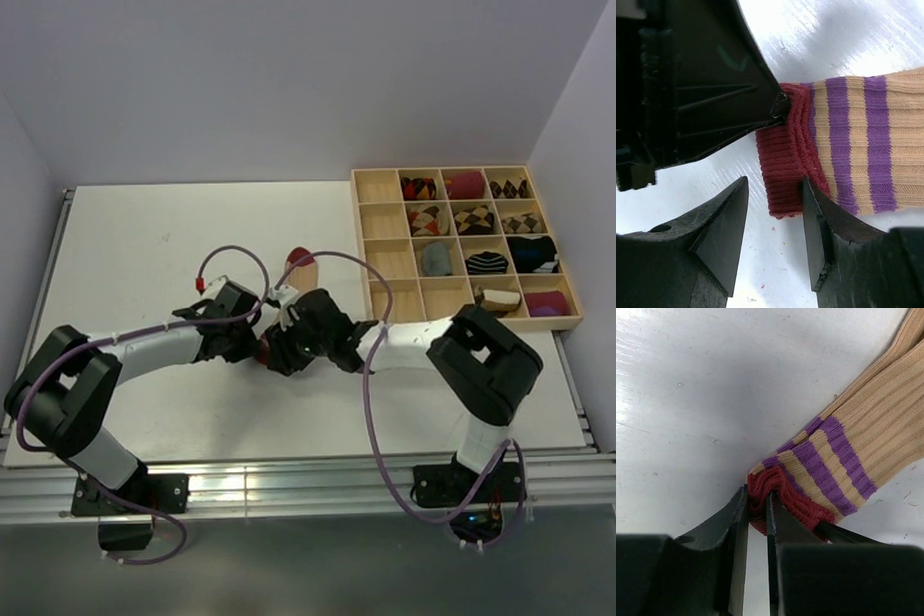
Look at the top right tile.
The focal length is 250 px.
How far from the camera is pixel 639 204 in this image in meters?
0.219

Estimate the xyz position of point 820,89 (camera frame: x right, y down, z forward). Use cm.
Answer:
(3.0, -3.8, 14.8)

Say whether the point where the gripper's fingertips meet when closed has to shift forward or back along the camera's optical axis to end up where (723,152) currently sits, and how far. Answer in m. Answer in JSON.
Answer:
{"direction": "forward", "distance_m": 0.035}

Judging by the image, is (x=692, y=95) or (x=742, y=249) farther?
(x=742, y=249)

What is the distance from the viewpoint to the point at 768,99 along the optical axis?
131mm

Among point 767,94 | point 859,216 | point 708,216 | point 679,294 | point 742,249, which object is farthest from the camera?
point 742,249

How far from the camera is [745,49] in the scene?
105 mm

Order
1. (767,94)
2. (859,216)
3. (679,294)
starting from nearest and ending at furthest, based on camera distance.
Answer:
1. (679,294)
2. (767,94)
3. (859,216)

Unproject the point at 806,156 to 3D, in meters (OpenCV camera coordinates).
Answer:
(0.022, 0.002, 0.149)

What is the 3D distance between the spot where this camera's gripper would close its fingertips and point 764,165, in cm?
1.5

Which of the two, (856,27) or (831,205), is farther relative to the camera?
(856,27)

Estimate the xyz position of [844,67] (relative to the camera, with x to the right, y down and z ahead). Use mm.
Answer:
(45, -52, 149)

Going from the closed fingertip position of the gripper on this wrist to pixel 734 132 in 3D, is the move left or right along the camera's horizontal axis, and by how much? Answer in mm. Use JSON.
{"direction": "left", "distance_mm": 20}

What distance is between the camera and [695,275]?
6.6 cm

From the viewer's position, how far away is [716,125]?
114mm

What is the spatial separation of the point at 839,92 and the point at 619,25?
11.2cm

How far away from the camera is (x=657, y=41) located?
69mm

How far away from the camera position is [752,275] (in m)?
0.179

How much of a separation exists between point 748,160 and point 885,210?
0.305 feet

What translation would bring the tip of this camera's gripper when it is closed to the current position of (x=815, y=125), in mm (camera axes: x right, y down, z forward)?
(25, -35, 2)

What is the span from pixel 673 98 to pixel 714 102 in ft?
0.084

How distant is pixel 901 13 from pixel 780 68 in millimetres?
76

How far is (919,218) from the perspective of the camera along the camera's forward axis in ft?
0.447

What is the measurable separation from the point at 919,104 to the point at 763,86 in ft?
0.280

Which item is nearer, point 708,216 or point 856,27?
point 708,216

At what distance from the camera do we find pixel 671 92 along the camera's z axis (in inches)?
3.15

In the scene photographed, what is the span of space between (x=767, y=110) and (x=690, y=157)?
51 mm
